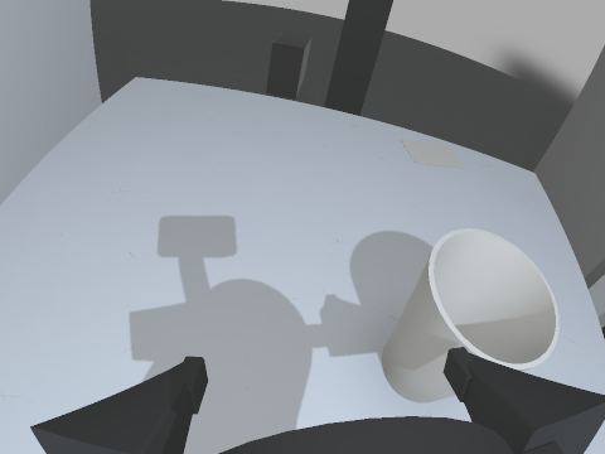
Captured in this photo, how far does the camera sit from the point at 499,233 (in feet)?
1.152

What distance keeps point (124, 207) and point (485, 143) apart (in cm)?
234.8

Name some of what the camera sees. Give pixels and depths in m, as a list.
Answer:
- cup [479, 308]: 0.213 m

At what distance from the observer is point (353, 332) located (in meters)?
0.244

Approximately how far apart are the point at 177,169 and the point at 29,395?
9.86 inches

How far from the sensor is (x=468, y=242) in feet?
0.627

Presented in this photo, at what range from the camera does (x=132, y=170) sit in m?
0.321

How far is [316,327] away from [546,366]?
22.0cm

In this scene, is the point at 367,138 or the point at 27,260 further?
the point at 367,138

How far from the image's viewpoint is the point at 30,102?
0.346 metres

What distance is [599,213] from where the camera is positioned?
1041 millimetres

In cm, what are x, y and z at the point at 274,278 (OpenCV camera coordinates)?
(-2.2, 4.0, 26.5)

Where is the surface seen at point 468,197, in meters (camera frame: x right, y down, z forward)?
(0.204, -0.036, 0.387)

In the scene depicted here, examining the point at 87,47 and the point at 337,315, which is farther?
the point at 87,47

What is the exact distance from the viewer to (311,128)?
1.399ft

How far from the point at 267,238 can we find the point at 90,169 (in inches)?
8.25

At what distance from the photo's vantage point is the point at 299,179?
1.153 ft
